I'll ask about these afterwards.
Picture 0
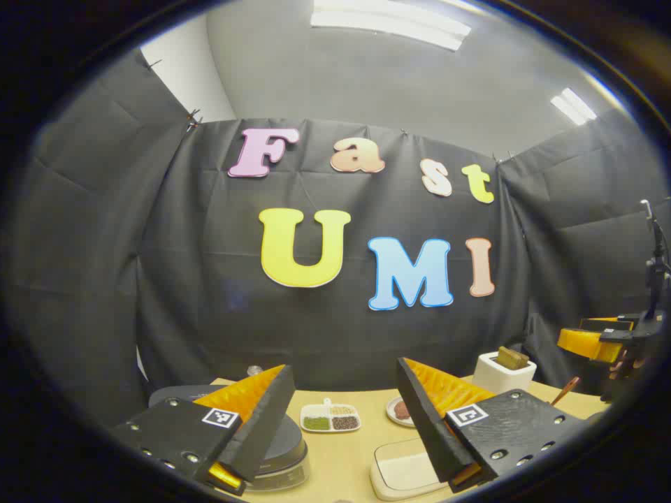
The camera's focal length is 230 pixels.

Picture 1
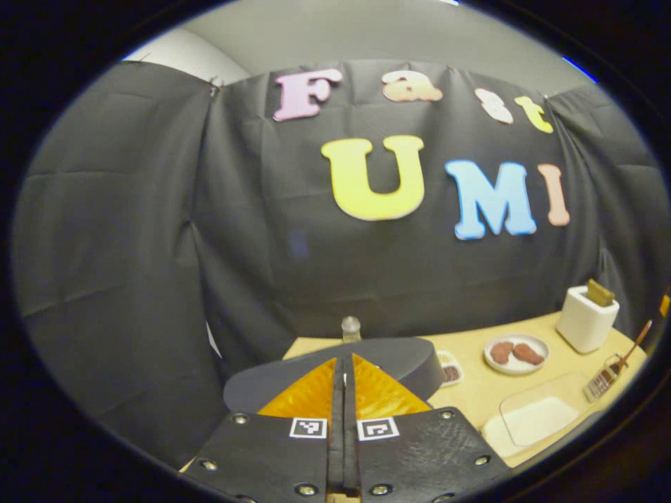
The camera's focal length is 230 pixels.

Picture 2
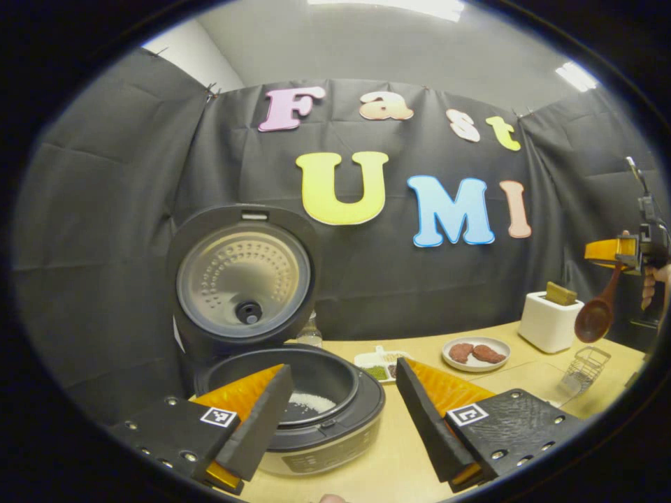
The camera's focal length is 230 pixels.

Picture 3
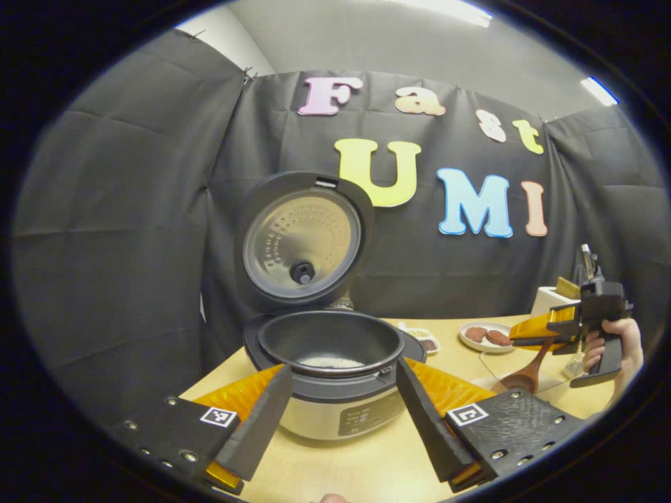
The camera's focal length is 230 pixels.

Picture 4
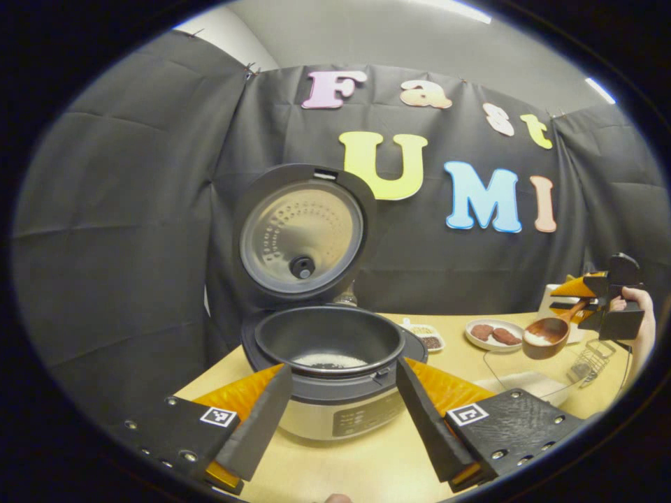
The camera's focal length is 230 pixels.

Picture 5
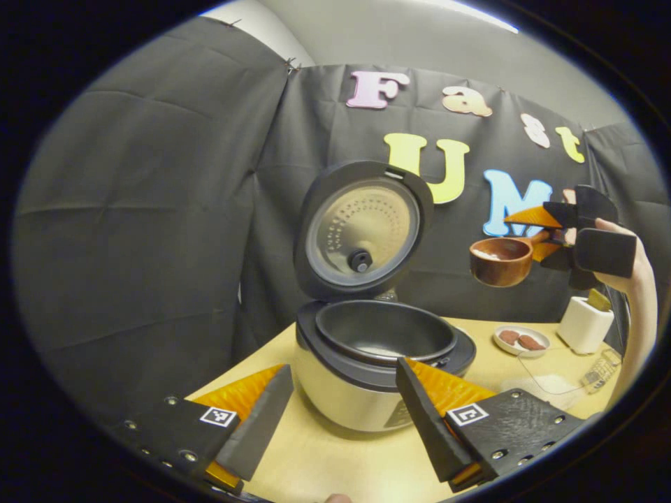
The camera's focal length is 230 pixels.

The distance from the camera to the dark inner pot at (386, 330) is 402 mm.
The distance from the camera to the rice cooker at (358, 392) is 185 mm.
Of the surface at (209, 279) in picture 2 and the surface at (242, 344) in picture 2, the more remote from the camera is the surface at (242, 344) in picture 2.
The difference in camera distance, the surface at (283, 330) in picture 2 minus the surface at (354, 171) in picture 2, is -447 mm.
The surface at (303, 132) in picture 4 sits 821 mm from the camera.
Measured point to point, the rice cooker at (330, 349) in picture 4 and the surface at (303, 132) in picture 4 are 907 mm apart.
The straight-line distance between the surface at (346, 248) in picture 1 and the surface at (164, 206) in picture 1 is 663 mm.
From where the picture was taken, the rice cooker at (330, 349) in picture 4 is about 385 mm away.
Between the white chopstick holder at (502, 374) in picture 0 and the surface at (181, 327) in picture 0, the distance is 1098 mm.
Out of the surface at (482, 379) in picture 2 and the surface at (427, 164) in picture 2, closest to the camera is the surface at (482, 379) in picture 2.
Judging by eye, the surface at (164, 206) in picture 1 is 591 mm from the camera.
